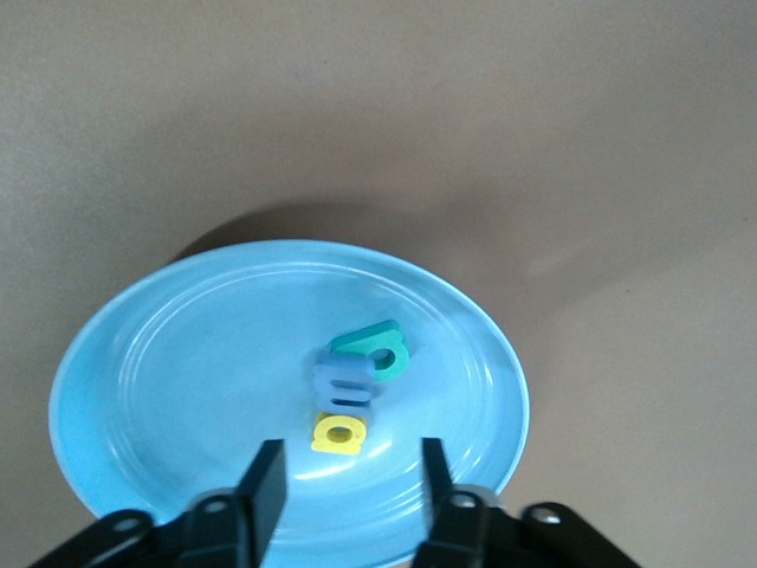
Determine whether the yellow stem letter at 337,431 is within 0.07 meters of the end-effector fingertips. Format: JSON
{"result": true}
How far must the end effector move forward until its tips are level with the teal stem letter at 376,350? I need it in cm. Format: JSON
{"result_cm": 3.7}
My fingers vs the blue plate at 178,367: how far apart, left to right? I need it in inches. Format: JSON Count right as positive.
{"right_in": -3.0}
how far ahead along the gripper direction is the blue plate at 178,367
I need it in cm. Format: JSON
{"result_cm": 3.0}
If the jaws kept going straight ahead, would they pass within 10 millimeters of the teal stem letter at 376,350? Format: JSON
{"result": false}
